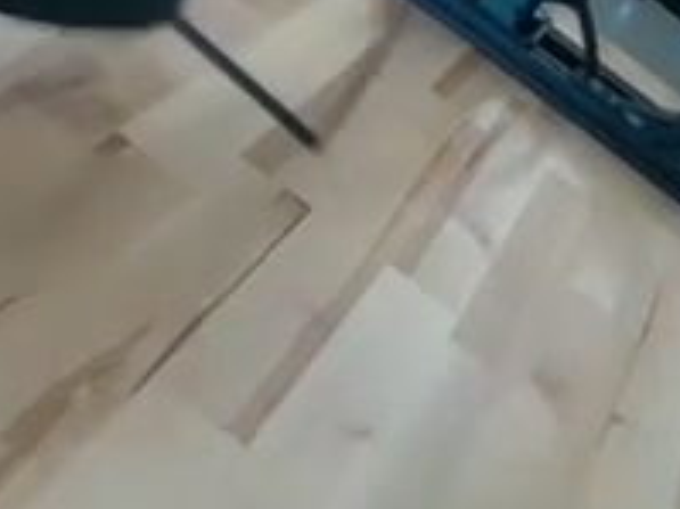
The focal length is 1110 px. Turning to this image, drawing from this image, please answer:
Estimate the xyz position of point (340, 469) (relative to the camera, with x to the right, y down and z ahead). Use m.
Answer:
(0.000, 0.085, 0.432)

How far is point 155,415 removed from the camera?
1.325ft

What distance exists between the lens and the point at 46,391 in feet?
1.27

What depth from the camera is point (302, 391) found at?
45.2 centimetres

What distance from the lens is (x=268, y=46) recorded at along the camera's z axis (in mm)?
631

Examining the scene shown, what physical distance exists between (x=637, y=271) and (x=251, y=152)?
0.26 meters

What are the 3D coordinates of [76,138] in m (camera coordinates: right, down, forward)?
(-0.113, -0.049, 0.490)

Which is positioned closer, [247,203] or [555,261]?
[247,203]

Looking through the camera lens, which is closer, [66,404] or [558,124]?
[66,404]

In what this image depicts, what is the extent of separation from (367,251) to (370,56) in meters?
0.18

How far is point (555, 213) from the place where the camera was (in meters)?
0.67

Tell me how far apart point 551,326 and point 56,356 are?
282mm

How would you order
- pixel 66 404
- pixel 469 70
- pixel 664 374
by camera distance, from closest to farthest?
1. pixel 66 404
2. pixel 664 374
3. pixel 469 70

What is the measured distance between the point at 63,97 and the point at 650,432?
1.084ft

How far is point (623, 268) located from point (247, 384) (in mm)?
315

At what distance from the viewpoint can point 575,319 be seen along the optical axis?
601mm

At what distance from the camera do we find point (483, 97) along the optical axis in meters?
0.73

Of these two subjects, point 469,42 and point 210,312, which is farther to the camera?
point 469,42

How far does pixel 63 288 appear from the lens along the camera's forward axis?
424 millimetres

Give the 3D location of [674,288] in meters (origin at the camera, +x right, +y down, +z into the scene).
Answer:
(0.209, 0.022, 0.684)

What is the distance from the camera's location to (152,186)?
49.4cm

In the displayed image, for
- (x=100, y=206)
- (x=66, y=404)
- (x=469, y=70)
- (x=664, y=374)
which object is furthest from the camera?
(x=469, y=70)

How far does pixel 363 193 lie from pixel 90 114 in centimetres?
14.5
